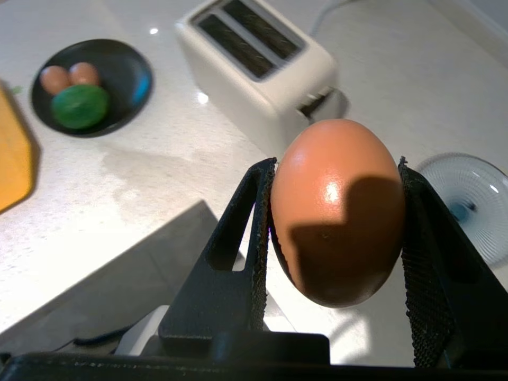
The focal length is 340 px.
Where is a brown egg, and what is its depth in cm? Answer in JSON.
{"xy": [55, 81], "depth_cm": 57.1}
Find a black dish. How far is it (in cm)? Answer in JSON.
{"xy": [123, 67], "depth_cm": 61.7}
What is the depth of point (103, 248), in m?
0.513
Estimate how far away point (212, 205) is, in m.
0.540
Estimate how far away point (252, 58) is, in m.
0.437
